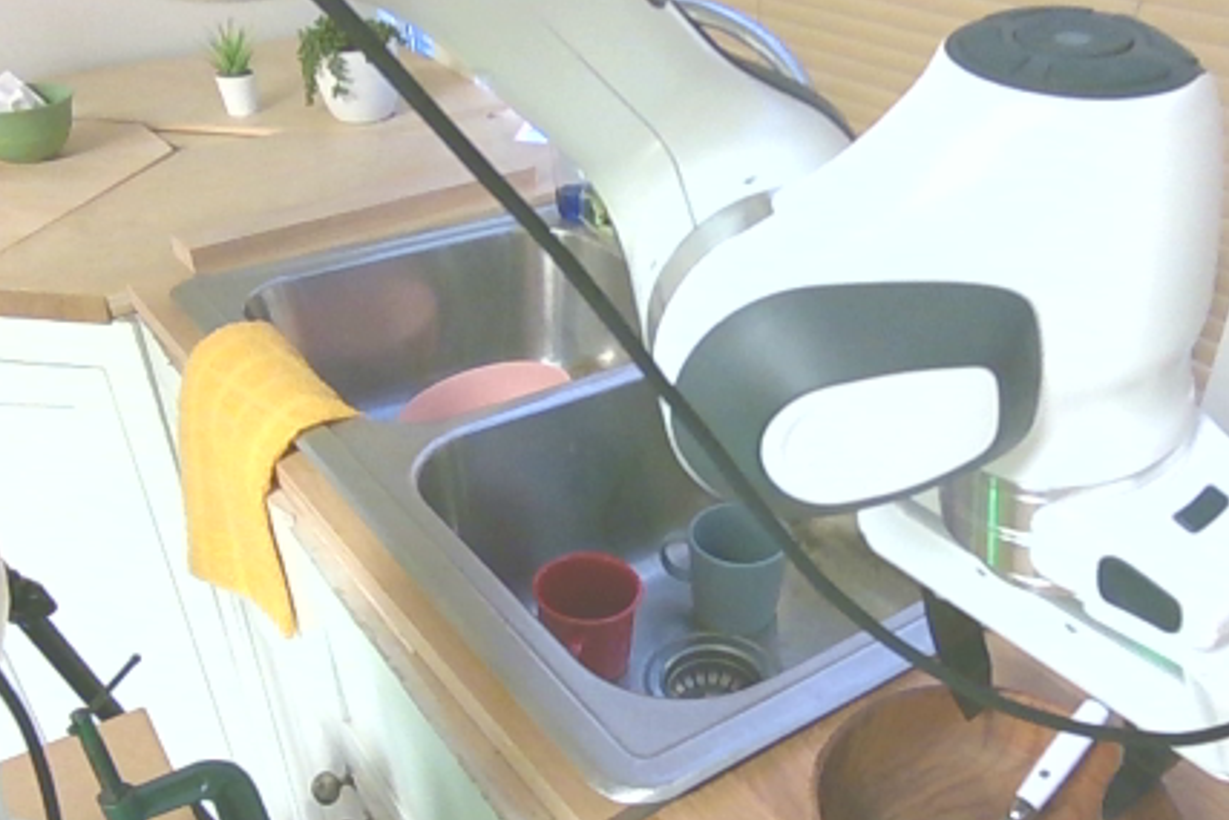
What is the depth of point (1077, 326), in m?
0.33
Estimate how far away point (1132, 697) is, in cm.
42.9
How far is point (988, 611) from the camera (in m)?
0.48
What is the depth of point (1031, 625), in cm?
46.0
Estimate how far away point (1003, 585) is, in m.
0.46
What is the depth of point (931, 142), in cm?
31.1
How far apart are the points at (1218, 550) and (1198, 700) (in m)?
0.06
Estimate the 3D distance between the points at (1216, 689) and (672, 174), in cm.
25.0
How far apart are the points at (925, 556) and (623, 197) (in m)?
0.21
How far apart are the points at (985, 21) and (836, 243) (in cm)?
8.2
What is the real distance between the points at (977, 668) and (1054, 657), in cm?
9.4
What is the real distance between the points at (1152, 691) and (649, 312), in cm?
23.1
